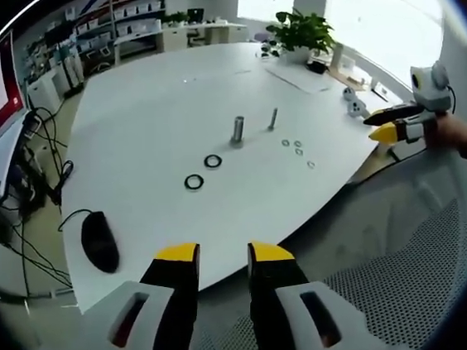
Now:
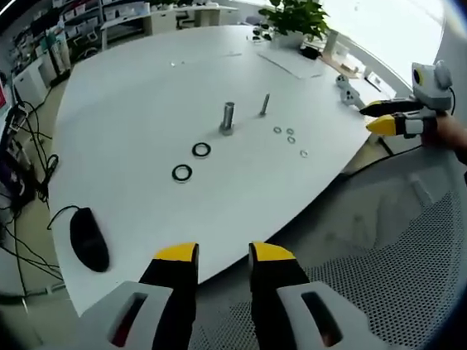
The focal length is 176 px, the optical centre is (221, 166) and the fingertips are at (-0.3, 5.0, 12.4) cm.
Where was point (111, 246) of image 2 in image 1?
[121, 248]
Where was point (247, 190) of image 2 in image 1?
[256, 199]
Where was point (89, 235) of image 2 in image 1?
[100, 237]
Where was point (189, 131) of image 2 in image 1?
[200, 144]
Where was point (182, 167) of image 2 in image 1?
[193, 177]
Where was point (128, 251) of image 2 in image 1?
[138, 254]
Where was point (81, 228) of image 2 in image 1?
[93, 231]
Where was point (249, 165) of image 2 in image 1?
[258, 175]
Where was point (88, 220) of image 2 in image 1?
[100, 223]
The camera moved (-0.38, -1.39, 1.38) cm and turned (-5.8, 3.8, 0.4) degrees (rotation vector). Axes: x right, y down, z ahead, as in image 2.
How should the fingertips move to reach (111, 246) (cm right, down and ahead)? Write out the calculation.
In image 1: (121, 248)
Lens distortion: noticeable, but triangulation still works here
Corrected for the turn = (121, 248) rotated by (5.8, -3.8, -0.4) degrees = (110, 231)
Disparity in y = 231 − 246 = -15 px
Pixels from centre = 231 − 166 = 65 px
Depth = (focal length × move down − pixels from centre × move ahead) / disparity = (176 × (-1.39) − 65 × 1.38) / (-15) = (-244.64 − 89.7) / (-15) = -334.34 / (-15) = 22.3 cm
Right of the camera ≈ -17.9 cm
Down from the camera ≈ 12.9 cm
Offset = (right, down, depth) − fingertips = (-17.9, 12.9, 22.3) − (-0.3, 5.0, 12.4) = (-17.6, 7.9, 9.9) cm
Between the fingers? no
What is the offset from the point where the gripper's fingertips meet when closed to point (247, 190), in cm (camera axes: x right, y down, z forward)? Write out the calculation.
In image 1: (256, 199)
Lens distortion: too large to triangulate
Estimated depth ≈ 29.1 cm
Right of the camera ≈ 4.5 cm
Down from the camera ≈ 4.0 cm
Offset = (right, down, depth) − fingertips = (4.5, 4.0, 29.1) − (-0.3, 5.0, 12.4) = (4.8, -1.0, 16.7) cm
Between the fingers? no
